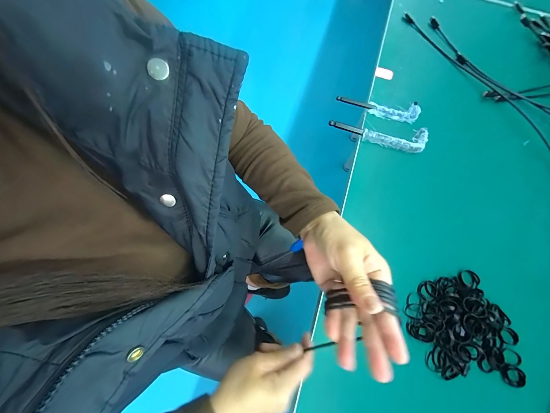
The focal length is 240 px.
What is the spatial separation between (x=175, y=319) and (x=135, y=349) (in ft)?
0.100

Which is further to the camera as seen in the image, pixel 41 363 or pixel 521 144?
pixel 521 144

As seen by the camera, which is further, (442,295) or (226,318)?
(226,318)

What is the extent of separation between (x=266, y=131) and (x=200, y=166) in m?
0.228

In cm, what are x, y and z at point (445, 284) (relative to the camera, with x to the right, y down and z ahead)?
(26.0, 11.9, 36.4)

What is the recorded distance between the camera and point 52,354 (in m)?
0.136

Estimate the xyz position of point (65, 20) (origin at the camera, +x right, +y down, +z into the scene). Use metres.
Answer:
(-0.090, -0.080, 0.102)

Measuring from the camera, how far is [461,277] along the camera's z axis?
0.370 meters

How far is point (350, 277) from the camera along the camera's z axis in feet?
0.733

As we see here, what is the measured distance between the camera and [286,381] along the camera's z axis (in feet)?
0.859

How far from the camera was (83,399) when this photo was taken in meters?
0.142

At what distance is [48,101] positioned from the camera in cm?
11.3

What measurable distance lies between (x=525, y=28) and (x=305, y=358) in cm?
82.7

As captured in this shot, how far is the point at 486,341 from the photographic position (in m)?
0.336

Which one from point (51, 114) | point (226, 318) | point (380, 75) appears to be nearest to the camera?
point (51, 114)

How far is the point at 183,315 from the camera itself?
19.3 centimetres

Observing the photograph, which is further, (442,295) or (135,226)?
(442,295)

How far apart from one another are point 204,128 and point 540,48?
2.579 ft

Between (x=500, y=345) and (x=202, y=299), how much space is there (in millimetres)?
426

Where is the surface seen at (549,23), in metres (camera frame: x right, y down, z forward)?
(0.604, -0.403, 0.525)

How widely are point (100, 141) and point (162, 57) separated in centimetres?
5.7

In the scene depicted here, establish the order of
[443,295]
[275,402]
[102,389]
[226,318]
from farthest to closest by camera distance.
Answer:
[226,318] > [443,295] > [275,402] > [102,389]

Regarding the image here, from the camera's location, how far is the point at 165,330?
184 millimetres
